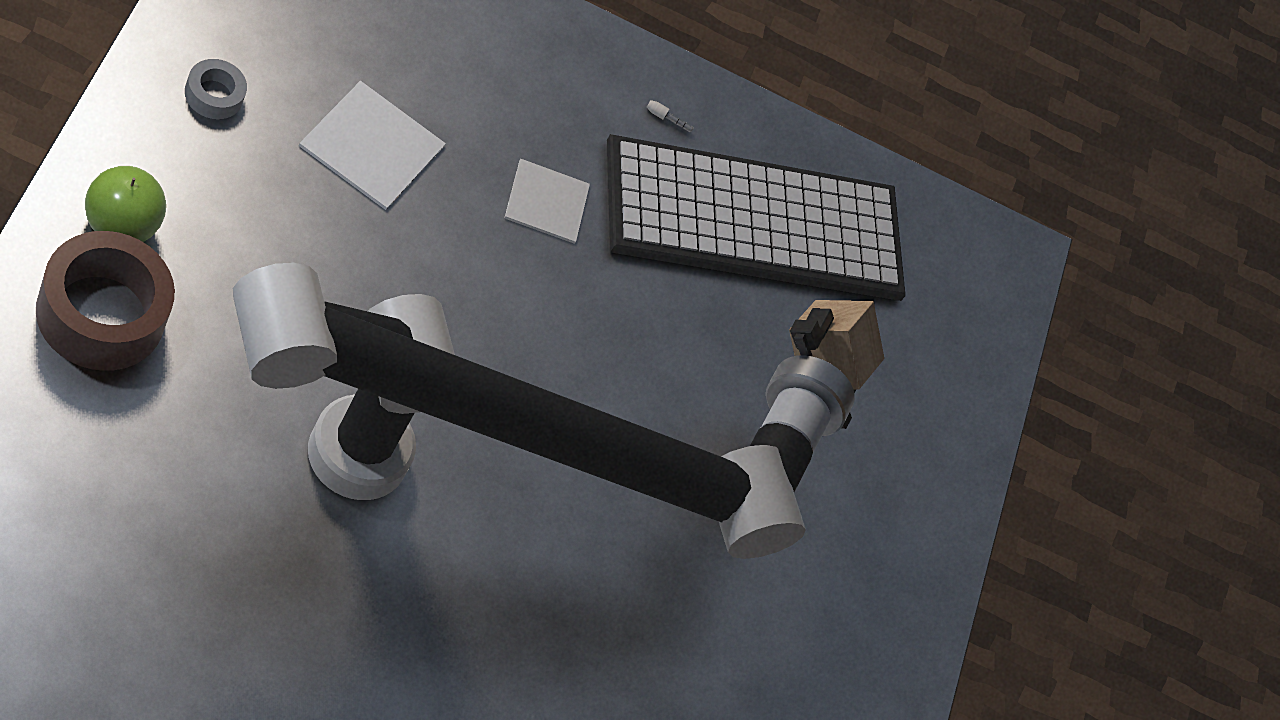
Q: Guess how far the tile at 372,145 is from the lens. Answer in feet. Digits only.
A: 7.8
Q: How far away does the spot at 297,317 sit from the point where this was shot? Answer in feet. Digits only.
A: 6.3
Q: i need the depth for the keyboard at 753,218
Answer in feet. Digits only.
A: 8.1
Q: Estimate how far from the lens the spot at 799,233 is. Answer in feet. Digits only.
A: 8.1
